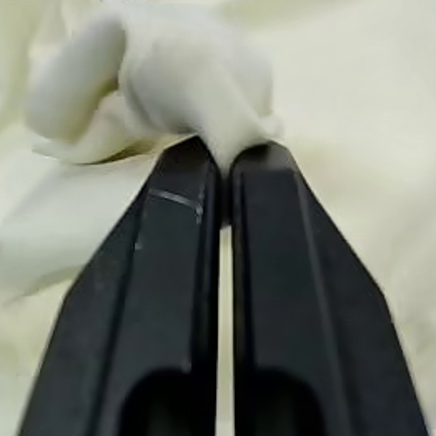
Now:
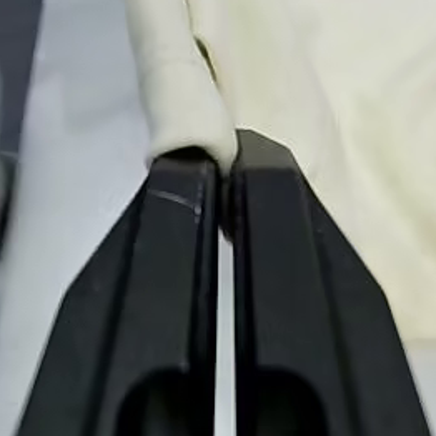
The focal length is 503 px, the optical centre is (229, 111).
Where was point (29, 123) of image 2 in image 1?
out of view
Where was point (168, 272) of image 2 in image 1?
on the gripper
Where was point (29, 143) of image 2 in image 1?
out of view
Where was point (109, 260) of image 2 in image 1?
on the gripper
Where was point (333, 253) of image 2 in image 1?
on the gripper
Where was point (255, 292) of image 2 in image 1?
on the gripper
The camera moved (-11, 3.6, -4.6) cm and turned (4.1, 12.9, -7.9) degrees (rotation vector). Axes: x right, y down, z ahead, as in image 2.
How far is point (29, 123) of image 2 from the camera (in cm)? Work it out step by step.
In image 1: out of view, so can't triangulate
Estimated depth ≈ 25.8 cm
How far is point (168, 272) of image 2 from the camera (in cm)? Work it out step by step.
In image 1: it moves with the camera, so can't triangulate
Estimated depth ≈ 6.2 cm
